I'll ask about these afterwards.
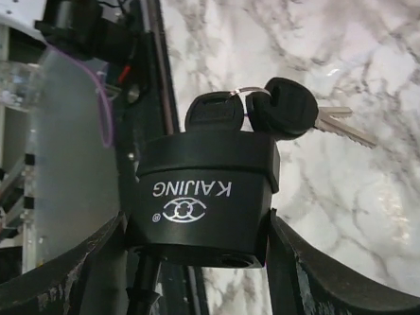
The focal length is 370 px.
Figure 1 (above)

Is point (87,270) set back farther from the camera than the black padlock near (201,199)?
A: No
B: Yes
A
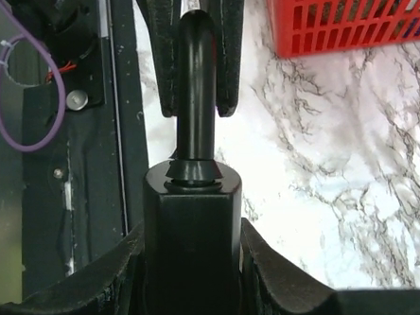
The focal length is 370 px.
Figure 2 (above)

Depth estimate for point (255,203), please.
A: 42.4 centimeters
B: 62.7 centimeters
A
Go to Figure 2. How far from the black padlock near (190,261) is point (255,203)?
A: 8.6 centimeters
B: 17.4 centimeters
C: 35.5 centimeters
C
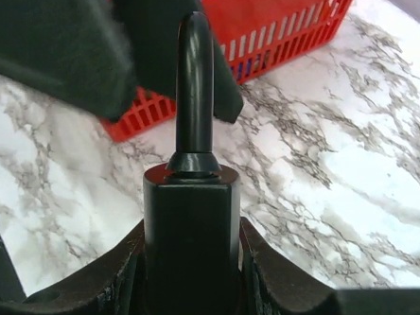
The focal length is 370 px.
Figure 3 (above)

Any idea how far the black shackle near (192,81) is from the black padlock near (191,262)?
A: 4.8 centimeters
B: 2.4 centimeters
A
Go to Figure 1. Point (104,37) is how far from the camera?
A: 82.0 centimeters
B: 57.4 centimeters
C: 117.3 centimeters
B
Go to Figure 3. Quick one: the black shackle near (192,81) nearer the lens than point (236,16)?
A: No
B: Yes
B
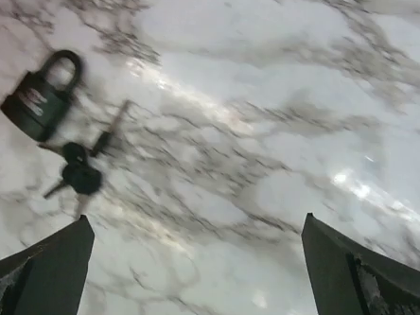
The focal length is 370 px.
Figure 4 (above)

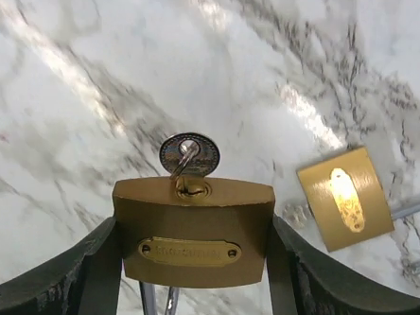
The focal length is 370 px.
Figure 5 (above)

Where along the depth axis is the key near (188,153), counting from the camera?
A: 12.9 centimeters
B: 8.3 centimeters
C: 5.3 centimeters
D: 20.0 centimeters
A
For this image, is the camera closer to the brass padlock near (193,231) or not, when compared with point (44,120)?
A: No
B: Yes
B
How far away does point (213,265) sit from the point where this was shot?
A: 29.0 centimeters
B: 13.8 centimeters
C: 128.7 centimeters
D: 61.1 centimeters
B
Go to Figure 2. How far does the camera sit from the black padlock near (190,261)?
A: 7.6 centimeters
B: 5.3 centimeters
A
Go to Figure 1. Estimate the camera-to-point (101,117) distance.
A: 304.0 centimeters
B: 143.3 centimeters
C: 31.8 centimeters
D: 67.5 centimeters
D
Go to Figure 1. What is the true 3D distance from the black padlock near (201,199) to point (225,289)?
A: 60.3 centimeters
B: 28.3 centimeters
B
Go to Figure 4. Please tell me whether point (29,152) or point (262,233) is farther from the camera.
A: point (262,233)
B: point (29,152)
B
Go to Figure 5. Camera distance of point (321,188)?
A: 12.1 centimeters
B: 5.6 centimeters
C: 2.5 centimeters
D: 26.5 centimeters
D
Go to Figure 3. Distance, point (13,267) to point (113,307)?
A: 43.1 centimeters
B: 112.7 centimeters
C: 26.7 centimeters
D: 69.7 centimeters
A
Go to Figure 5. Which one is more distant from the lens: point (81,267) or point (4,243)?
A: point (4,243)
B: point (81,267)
A
